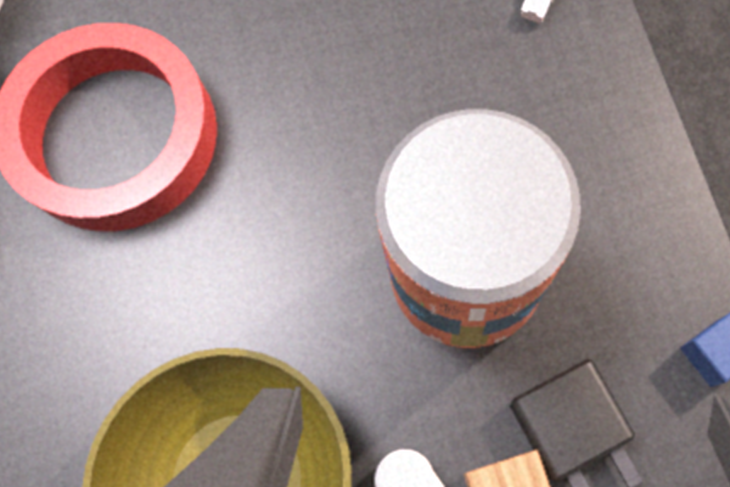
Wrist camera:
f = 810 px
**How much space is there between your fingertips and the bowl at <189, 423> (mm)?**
276

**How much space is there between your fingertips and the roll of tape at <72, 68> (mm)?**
364

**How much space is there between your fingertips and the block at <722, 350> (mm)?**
264

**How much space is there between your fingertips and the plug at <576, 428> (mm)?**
241

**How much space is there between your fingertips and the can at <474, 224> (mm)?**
164

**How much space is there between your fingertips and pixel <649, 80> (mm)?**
333

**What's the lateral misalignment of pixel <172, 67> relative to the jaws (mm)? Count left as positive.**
145

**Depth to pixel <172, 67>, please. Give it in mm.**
399

